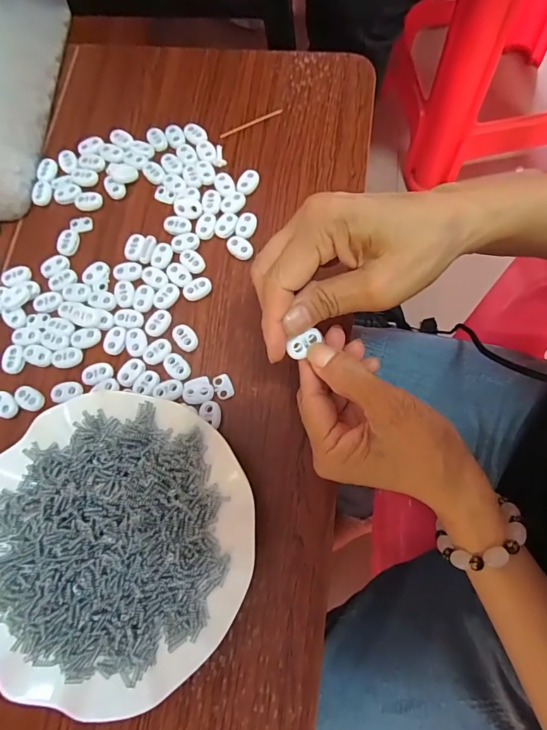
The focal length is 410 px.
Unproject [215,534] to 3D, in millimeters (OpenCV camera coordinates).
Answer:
(-36, 110, 257)

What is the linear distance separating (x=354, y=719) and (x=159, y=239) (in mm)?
437

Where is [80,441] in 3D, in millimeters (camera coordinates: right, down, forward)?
(-129, 55, 289)

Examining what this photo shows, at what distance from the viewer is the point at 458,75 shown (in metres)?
0.763

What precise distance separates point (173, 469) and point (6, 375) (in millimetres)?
159

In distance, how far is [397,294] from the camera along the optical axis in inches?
8.46

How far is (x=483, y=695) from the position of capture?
0.296 metres

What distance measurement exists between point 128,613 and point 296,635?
0.344 feet

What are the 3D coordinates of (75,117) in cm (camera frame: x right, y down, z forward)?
(-17.3, -21.7, 40.9)

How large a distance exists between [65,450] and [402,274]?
0.245 m

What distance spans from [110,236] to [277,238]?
7.34 inches

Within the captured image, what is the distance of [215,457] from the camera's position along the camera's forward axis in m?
0.270

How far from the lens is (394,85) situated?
97.8cm

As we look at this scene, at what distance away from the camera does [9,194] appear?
1.205 feet

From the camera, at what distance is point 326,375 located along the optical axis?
9.14 inches

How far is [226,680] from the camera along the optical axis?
9.63 inches

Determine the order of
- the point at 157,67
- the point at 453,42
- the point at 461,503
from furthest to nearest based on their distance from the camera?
the point at 453,42
the point at 157,67
the point at 461,503

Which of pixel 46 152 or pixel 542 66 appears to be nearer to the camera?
pixel 46 152

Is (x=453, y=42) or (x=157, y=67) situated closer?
(x=157, y=67)

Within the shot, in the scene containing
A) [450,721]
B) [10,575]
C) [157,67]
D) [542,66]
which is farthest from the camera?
[542,66]

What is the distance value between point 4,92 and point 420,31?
1006 mm

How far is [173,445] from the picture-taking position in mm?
277

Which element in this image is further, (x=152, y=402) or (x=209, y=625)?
(x=152, y=402)
